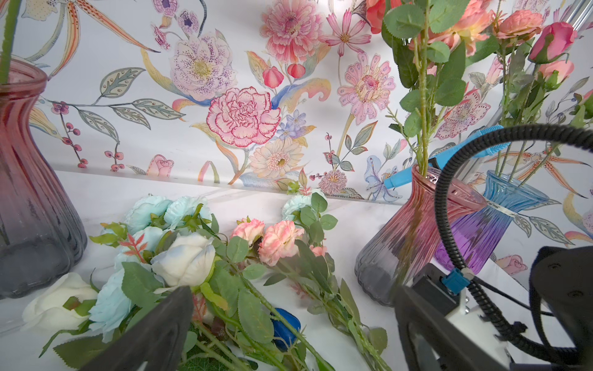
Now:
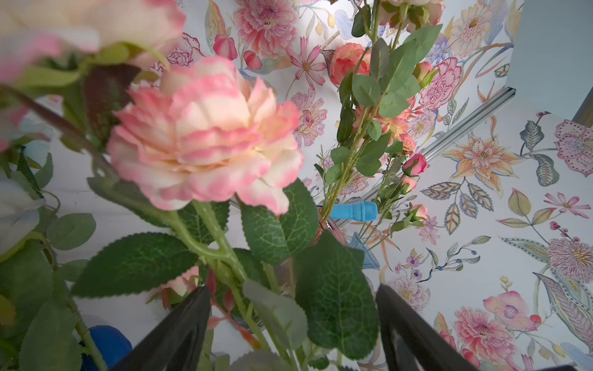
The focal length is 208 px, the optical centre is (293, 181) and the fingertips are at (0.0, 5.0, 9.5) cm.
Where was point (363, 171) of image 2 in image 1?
[447, 102]
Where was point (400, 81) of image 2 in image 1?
out of view
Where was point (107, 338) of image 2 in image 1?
[283, 312]
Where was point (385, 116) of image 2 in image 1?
[445, 28]
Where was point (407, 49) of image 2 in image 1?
out of view
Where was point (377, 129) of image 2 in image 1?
[441, 49]
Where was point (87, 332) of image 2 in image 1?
[273, 308]
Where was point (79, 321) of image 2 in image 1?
[262, 301]
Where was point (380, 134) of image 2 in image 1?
[448, 52]
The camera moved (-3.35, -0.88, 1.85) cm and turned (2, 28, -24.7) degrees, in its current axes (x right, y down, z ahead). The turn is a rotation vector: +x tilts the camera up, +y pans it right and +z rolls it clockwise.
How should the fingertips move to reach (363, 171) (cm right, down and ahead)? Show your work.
Same point in image 1: (447, 102)
Lens distortion: small
With the camera's turn undone = (447, 102) rotated by (-2, -28, 24.7) degrees = (338, 163)
Shift in x = 338 - 363 = -25 px
Pixels from centre = 338 - 293 = 45 px
Depth = (focal length × move right - pixels from centre × move ahead) / shift = (208 × (-3.35) - 45 × 1.85) / (-25) = (-696.8 - 83.25) / (-25) = -780.05 / (-25) = 31.2 cm
Right of the camera = (x - centre x) × depth / focal length = (363 - 293) × 31.2 / 208 = 10.5 cm
Down from the camera = (y - centre y) × depth / focal length = (171 - 181) × 31.2 / 208 = -1.5 cm
Offset = (right, down, depth) - fingertips = (10.5, -1.5, 31.2) - (0.0, 5.0, 9.5) = (10.5, -6.5, 21.7) cm
If I closed now, would that point be between the fingertips? no
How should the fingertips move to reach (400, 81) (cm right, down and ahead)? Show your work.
Same point in image 1: out of view, so can't triangulate
Depth by eye ≈ 24.5 cm
Right of the camera ≈ 12.6 cm
Down from the camera ≈ -11.0 cm
Offset = (right, down, depth) - fingertips = (12.6, -11.0, 24.5) - (0.0, 5.0, 9.5) = (12.6, -16.0, 15.0) cm
If I closed now, would that point be between the fingertips? no
